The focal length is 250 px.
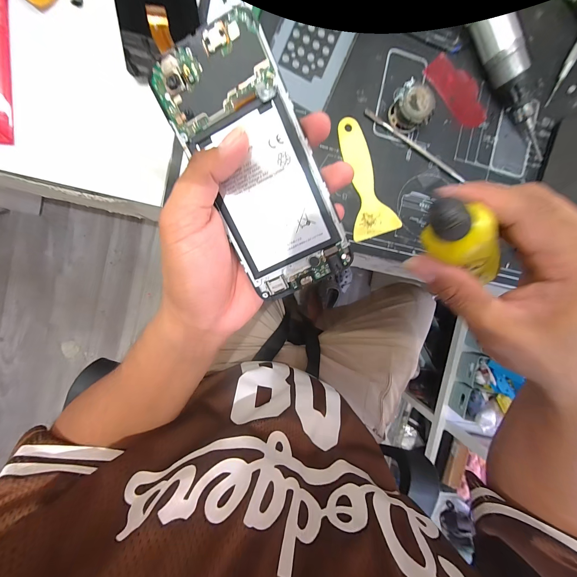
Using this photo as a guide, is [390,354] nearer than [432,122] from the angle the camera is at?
No

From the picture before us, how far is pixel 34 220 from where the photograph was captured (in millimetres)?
914

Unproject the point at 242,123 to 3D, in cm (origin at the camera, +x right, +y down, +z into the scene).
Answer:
(-2.8, -10.0, 15.3)

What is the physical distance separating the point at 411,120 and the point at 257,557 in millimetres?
369

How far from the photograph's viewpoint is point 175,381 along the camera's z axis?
0.683 ft

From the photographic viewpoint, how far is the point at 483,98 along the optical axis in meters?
0.28

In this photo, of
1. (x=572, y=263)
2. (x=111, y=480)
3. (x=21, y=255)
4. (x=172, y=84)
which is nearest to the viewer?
(x=572, y=263)

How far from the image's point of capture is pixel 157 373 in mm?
196

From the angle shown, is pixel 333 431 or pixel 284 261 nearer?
pixel 284 261

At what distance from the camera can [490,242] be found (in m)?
0.14

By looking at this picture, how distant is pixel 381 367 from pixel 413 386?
79.2 centimetres

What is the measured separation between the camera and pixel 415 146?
27.4 cm

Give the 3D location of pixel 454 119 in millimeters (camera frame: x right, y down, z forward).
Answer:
(182, -185, 276)

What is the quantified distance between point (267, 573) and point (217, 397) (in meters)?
0.20

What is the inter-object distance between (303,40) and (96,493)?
42.0cm

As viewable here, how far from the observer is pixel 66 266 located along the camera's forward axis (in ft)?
3.14

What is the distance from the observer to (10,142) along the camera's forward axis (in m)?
0.23

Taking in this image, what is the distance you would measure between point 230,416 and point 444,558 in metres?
0.22

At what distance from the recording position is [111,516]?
0.545 feet

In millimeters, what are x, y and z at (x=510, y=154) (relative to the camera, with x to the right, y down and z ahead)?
(252, -152, 286)

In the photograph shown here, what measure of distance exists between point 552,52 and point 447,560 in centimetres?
51.8

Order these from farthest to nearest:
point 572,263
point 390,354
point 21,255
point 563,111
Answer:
point 21,255
point 390,354
point 563,111
point 572,263

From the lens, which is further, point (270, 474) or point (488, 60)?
point (488, 60)
